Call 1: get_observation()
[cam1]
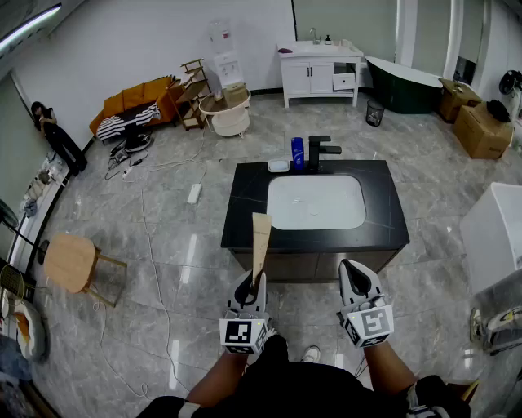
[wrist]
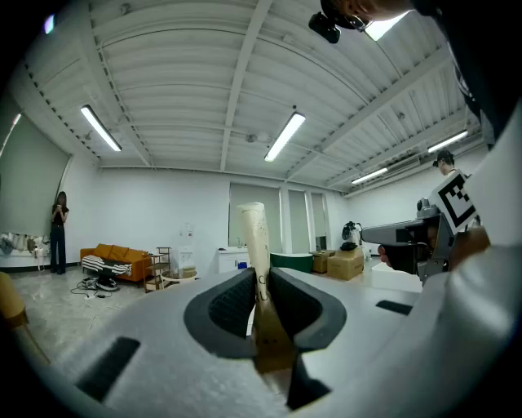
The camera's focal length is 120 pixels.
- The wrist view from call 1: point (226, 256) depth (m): 2.42
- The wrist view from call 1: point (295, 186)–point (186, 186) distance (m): 3.37
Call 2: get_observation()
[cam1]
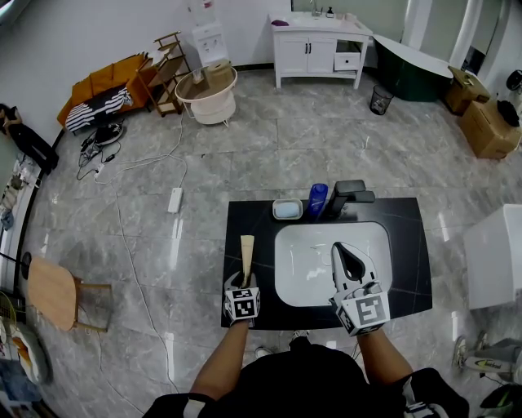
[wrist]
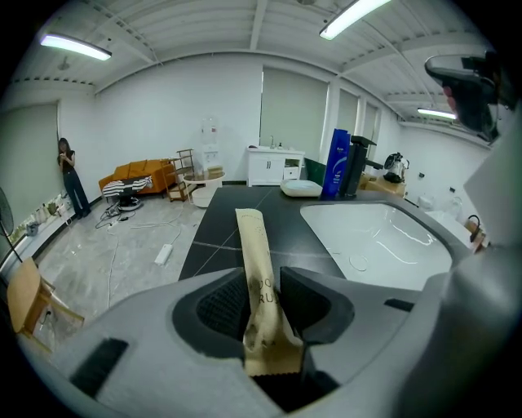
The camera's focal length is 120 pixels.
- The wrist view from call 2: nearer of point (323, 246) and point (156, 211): point (323, 246)
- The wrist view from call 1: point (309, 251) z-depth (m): 3.82
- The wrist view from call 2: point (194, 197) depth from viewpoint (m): 1.69
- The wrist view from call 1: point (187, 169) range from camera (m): 3.01
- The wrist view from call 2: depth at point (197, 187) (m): 2.34
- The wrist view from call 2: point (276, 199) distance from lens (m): 0.31
